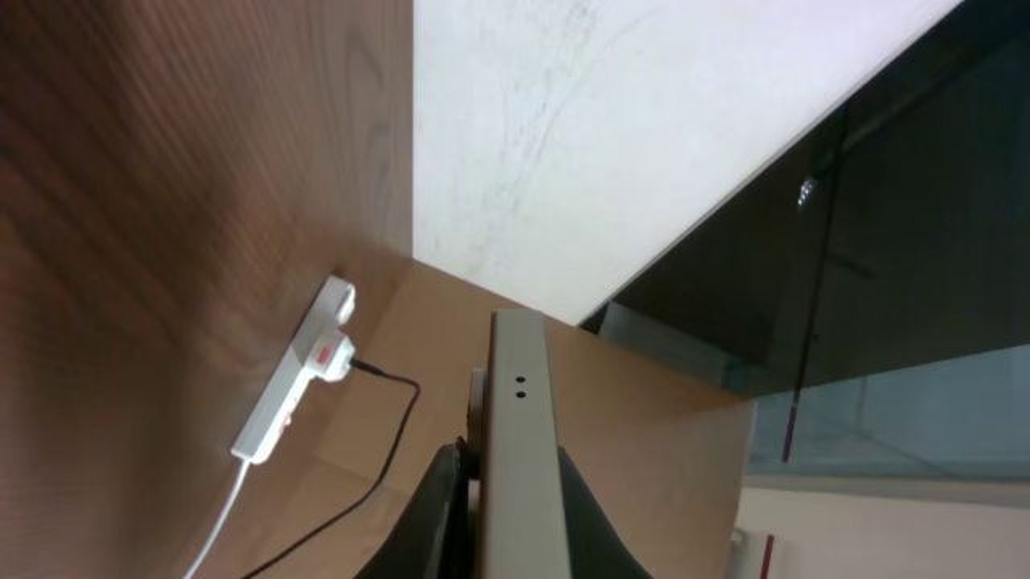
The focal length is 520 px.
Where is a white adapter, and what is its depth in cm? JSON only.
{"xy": [319, 353], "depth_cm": 54.0}
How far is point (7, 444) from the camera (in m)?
0.236
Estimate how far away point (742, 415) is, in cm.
104.1
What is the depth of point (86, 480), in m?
0.306
